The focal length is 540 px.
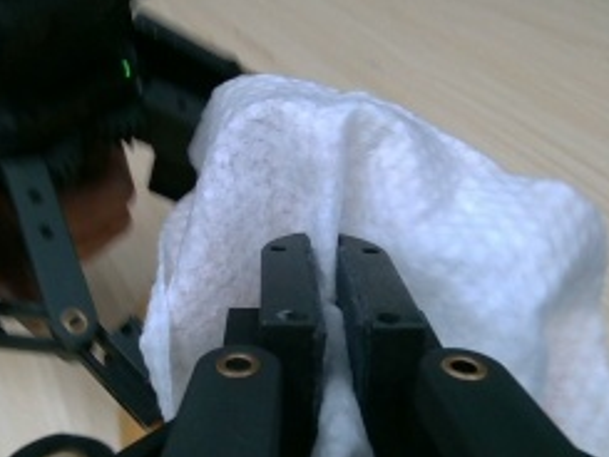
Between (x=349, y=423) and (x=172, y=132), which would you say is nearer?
(x=349, y=423)

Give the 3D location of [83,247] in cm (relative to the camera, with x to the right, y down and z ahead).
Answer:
(-8.0, 0.7, 19.1)

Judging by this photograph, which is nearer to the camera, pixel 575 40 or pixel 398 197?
pixel 398 197

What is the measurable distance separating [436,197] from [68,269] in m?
0.085

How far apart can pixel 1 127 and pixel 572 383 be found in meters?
0.136

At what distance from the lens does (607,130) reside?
35.7 centimetres

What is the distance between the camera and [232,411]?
0.059 meters

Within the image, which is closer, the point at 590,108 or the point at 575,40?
the point at 590,108

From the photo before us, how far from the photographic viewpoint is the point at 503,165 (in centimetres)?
33.2

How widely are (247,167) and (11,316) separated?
6.5cm

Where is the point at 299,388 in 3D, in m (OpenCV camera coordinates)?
(-0.001, 0.022, 0.073)

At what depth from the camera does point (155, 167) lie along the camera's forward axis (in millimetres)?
182

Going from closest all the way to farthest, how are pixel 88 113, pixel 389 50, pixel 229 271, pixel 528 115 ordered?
pixel 229 271
pixel 88 113
pixel 528 115
pixel 389 50

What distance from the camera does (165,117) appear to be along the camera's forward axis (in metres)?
0.155

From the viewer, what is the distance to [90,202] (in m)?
0.178

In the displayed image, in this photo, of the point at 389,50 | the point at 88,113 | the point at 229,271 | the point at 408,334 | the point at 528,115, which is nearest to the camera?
the point at 408,334

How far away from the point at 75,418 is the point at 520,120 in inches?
12.41

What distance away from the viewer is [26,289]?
0.136 m

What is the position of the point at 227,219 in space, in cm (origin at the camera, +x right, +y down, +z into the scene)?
(-1.6, -0.2, 11.1)

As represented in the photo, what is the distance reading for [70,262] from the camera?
0.402ft

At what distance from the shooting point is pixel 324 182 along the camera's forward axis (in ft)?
0.383

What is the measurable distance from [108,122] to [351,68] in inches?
11.36

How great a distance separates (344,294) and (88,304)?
0.204 feet
